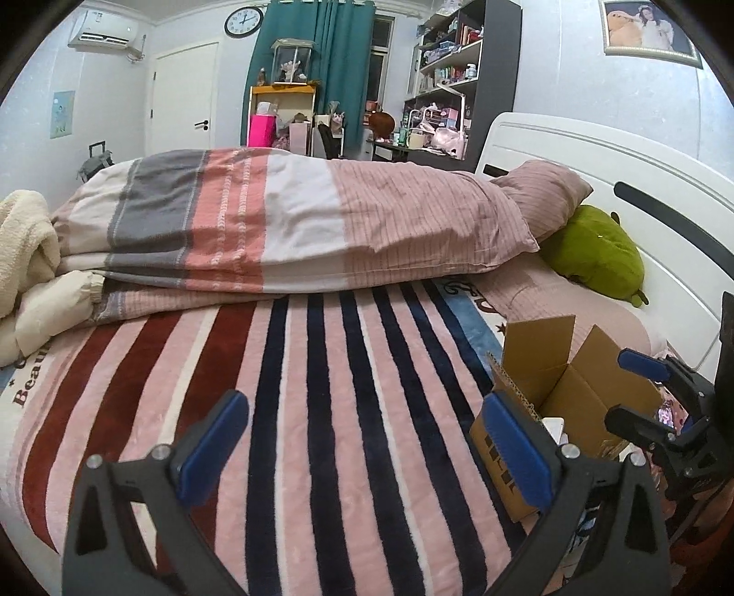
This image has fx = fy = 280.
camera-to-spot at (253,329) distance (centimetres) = 47.2
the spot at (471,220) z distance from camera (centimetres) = 56.5
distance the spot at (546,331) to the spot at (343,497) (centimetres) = 30.5
